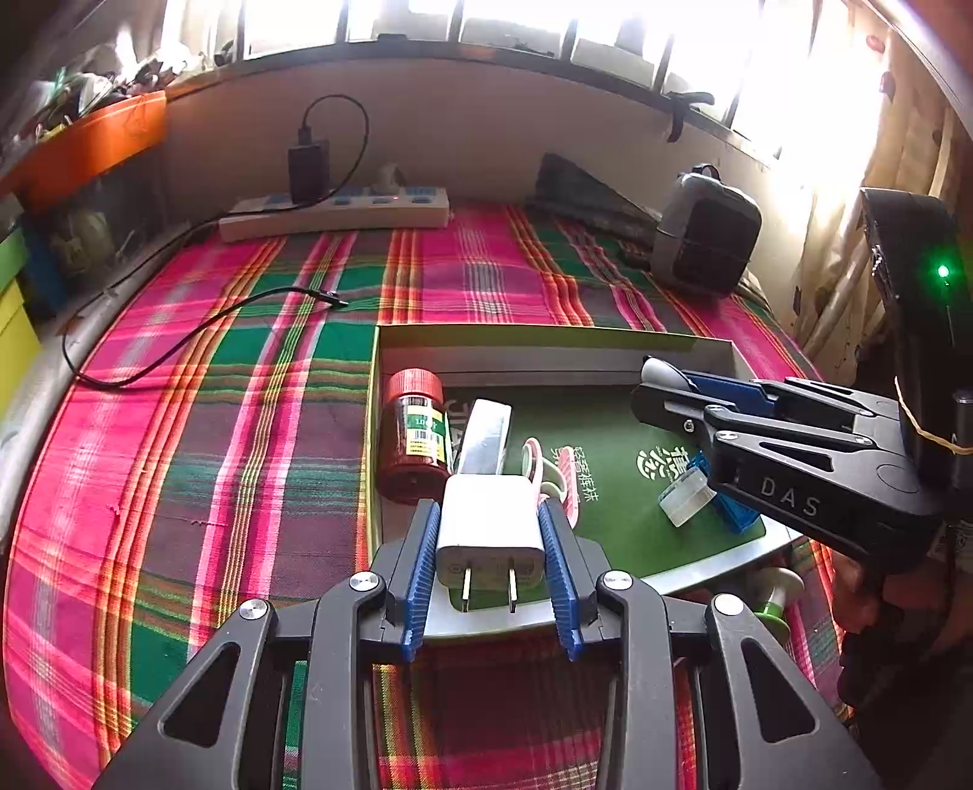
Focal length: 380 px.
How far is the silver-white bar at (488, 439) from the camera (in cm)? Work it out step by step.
Real size ≈ 1.9 cm
Endpoints: (465, 435), (505, 443)
Size in pixels = √((505 − 465)² + (443 − 435)²) = 41 px
Depth = focal length × real size / size in pixels = 380 × 1.9 / 41 = 17.6 cm
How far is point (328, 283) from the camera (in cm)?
26.2
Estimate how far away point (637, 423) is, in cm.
21.0
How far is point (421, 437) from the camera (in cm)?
14.4
